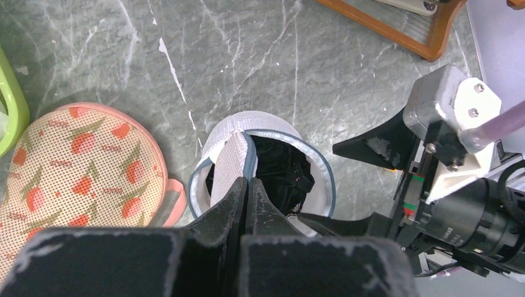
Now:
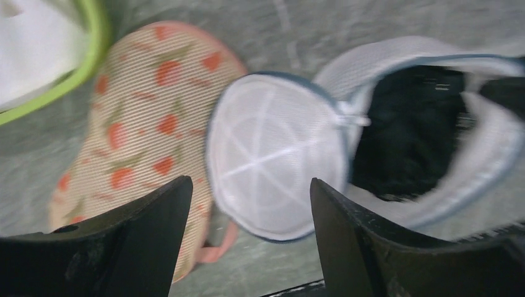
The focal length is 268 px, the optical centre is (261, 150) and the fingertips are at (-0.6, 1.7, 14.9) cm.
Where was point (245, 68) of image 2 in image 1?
[150, 134]
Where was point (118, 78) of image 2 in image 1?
[37, 150]
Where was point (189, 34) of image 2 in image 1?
[100, 112]
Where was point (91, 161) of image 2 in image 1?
[8, 224]
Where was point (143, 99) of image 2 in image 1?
[60, 166]
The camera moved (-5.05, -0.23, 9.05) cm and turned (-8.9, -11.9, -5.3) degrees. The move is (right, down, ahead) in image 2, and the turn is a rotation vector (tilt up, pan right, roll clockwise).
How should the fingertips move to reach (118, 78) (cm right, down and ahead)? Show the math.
Same point in image 1: (37, 150)
Lens distortion: small
With the camera's turn undone = (37, 150) rotated by (8.9, 11.9, 5.3) degrees = (118, 95)
Shift in y = 95 - 78 = 17 px
Pixels from centre = 95 - 150 = -55 px
Depth = (focal length * move down - pixels from centre * move ahead) / shift = (268 * (-0.23) - (-55) * 9.05) / 17 = (-61.64 - (-497.75)) / 17 = 436.11 / 17 = 25.7 cm
Right of the camera = (x - centre x) * depth / focal length = (118 - 261) * 25.7 / 268 = -13.7 cm
Down from the camera = (y - centre y) * depth / focal length = (78 - 150) * 25.7 / 268 = -6.9 cm
Offset = (right, down, depth) - fingertips = (-13.7, -6.9, 25.7) - (-0.6, 1.7, 14.9) = (-13.1, -8.6, 10.8) cm
Would closing now pinch that exact spot? no
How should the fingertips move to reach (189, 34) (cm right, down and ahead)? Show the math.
Same point in image 1: (100, 112)
Lens distortion: small
With the camera's turn undone = (100, 112) rotated by (8.9, 11.9, 5.3) degrees = (170, 62)
Shift in y = 62 - 34 = 28 px
Pixels from centre = 62 - 150 = -88 px
Depth = (focal length * move down - pixels from centre * move ahead) / shift = (268 * (-0.23) - (-88) * 9.05) / 28 = (-61.64 - (-796.4)) / 28 = 734.76 / 28 = 26.2 cm
Right of the camera: about -7.2 cm
Down from the camera: about -11.4 cm
Offset = (right, down, depth) - fingertips = (-7.2, -11.4, 26.2) - (-0.6, 1.7, 14.9) = (-6.6, -13.1, 11.3) cm
Would closing now pinch that exact spot? no
